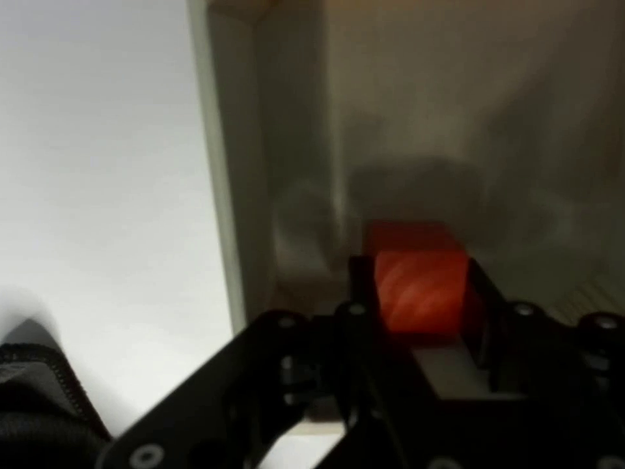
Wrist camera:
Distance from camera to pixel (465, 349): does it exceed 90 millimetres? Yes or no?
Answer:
yes
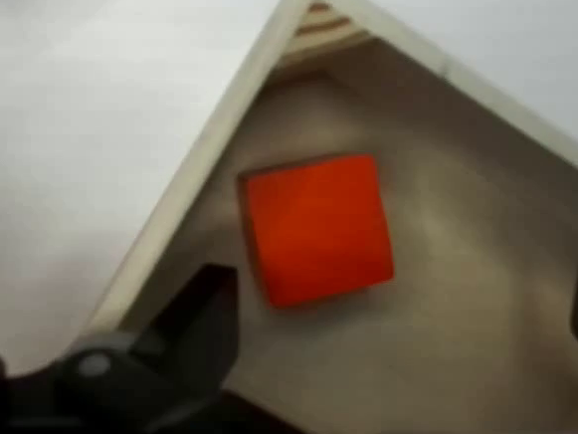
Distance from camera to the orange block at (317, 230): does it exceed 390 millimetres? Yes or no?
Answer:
no
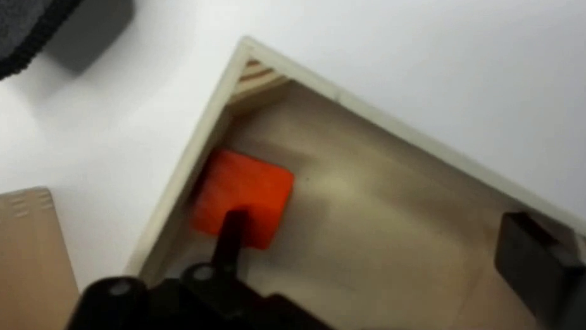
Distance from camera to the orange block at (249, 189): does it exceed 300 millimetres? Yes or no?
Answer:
no
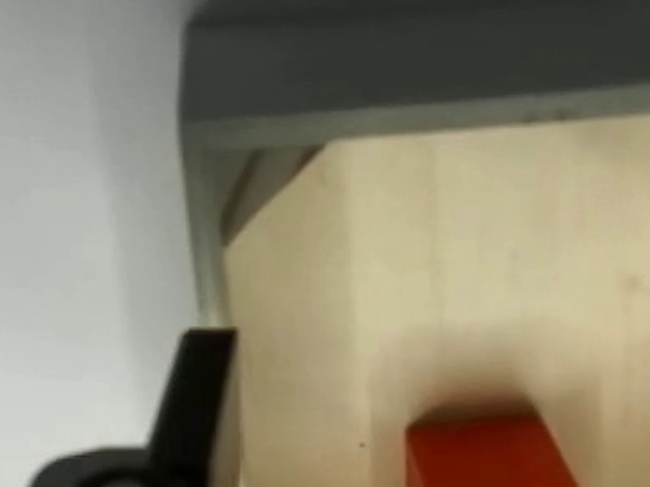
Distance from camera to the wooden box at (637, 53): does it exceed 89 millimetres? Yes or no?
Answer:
yes
